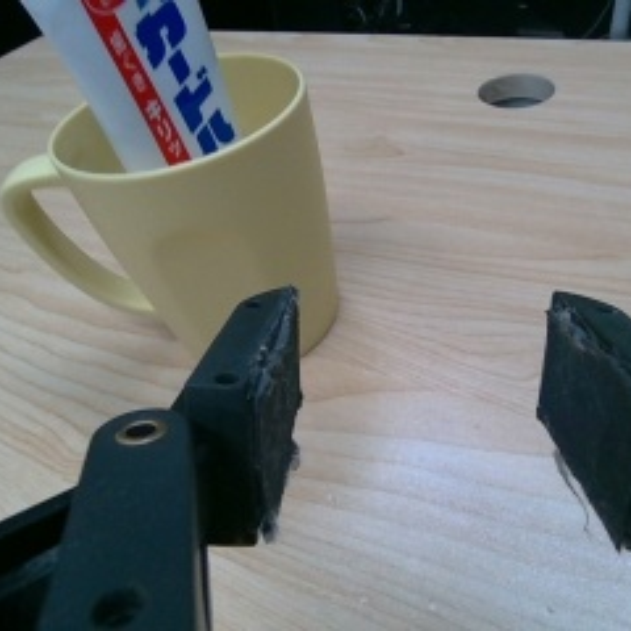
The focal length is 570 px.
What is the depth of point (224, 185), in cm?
16.8
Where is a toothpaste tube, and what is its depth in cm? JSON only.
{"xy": [132, 46], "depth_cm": 15.7}
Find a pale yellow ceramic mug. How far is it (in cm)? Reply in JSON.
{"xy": [211, 224], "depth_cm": 17.6}
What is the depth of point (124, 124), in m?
0.16
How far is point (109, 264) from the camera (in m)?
0.31
